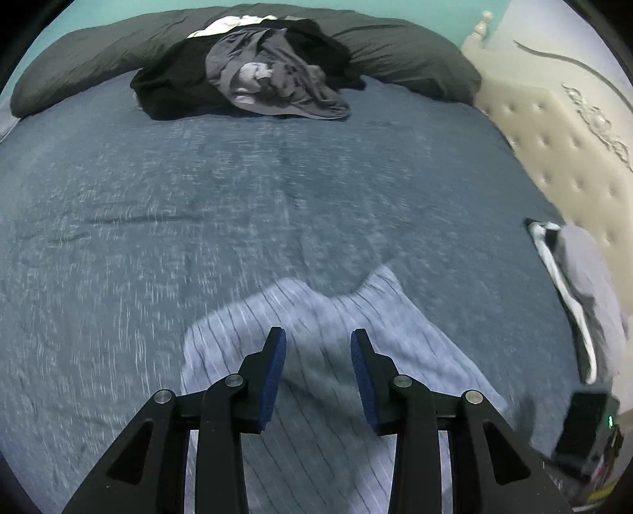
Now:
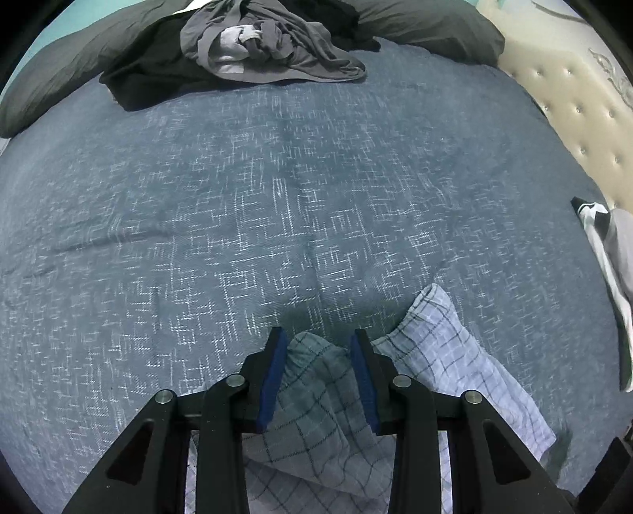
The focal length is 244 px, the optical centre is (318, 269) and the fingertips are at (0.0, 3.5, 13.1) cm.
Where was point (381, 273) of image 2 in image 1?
[347, 258]
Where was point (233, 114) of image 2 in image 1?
[244, 138]
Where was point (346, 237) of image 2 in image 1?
[324, 233]
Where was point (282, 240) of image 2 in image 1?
[280, 231]
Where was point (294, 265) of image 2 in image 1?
[289, 246]
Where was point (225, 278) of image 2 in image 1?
[241, 251]
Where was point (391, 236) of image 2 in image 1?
[355, 234]
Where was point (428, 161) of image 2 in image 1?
[389, 186]
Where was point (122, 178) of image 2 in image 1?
[154, 174]
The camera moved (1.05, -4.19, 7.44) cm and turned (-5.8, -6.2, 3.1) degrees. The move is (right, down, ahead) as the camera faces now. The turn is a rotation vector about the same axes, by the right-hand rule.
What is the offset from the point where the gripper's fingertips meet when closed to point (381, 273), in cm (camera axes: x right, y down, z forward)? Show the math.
In image 1: (347, 258)
Lens distortion: small
Without the rotation = (347, 258) rotated by (5.8, 6.2, -3.1) degrees = (373, 230)
Parallax in y = 230 − 273 = -43 px
Pixels from centre = 230 − 269 = -39 px
Depth = (focal length × move down − pixels from centre × move ahead) ÷ parallax = (244 × (-4.19) − (-39) × 7.44) ÷ (-43) = (-1022.36 − (-290.16)) ÷ (-43) = -732.2 ÷ (-43) = 17.0 cm
Right of the camera ≈ 4.6 cm
Down from the camera ≈ 0.3 cm
Offset = (right, down, depth) − fingertips = (4.6, 0.3, 17.0) − (0.0, 3.5, 13.1) = (4.6, -3.2, 3.9) cm
Between the fingers? no
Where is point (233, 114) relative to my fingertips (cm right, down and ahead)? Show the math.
In image 1: (244, 138)
Lens distortion: too large to triangulate
Depth ≈ 21.5 cm
Right of the camera ≈ -9.2 cm
Down from the camera ≈ -16.8 cm
Offset = (right, down, depth) − fingertips = (-9.2, -16.8, 21.5) − (0.0, 3.5, 13.1) = (-9.2, -20.3, 8.4) cm
Between the fingers? no
